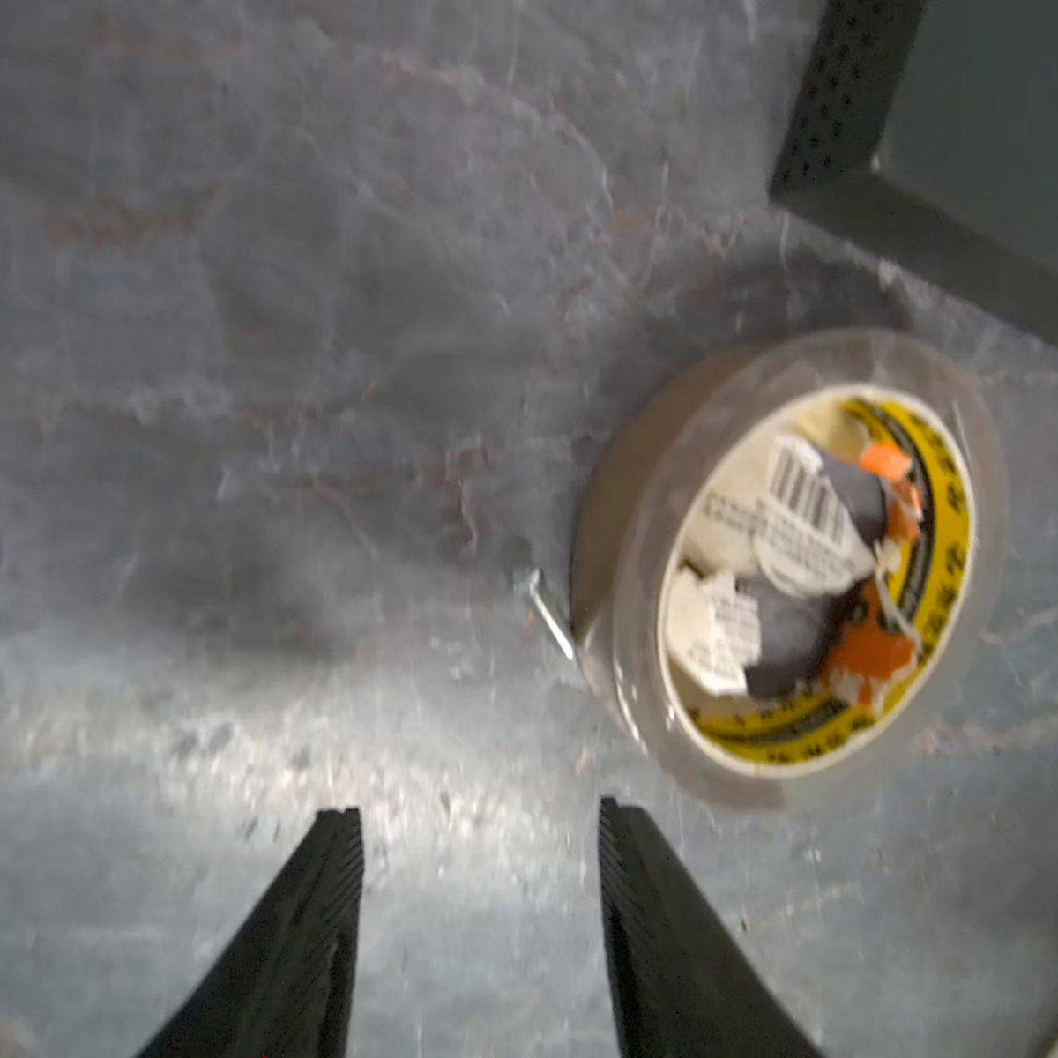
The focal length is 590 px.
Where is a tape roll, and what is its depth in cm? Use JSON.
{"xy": [801, 747], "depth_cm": 13.8}
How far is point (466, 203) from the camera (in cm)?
10.8
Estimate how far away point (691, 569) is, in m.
0.12
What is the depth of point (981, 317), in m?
0.14
